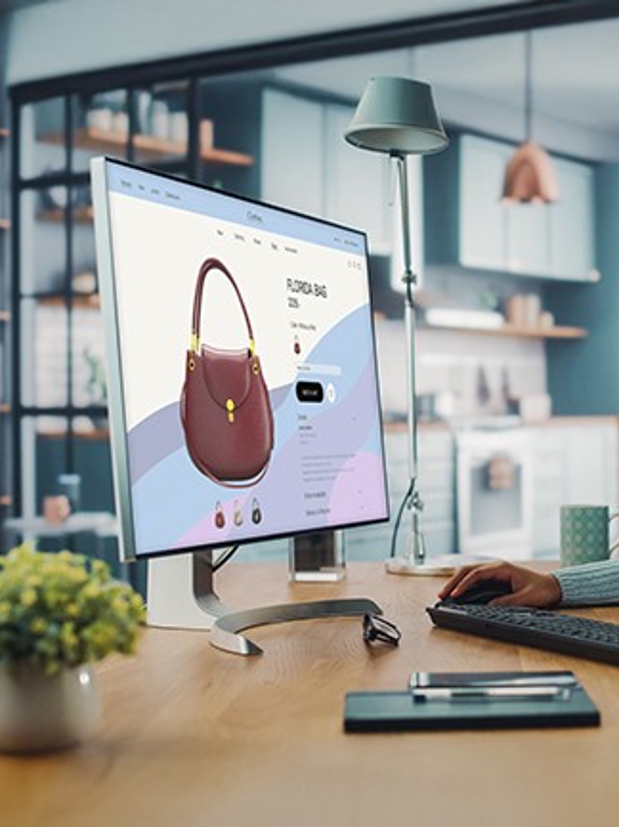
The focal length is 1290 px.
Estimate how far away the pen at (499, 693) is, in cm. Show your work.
Opposite edges: (411, 694), (569, 692)
True size across the view ≈ 13.0 cm
Size in the image = √((569 − 411)² + (694 − 692)²) = 158 px
Distance = focal length × true size ÷ size in the image = 1290 × 13.0 ÷ 158 = 106.1 cm
